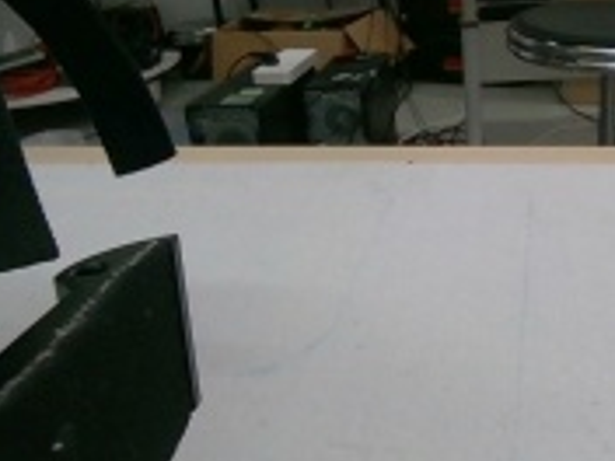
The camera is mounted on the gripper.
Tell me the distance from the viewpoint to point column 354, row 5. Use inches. 129.5 in
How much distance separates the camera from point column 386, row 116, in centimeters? 198.8 cm
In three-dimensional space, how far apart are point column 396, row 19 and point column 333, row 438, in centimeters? 283.8 cm
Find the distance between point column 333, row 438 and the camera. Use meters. 0.235 m
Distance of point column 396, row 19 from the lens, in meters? 2.913 m
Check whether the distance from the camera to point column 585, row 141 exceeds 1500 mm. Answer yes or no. yes
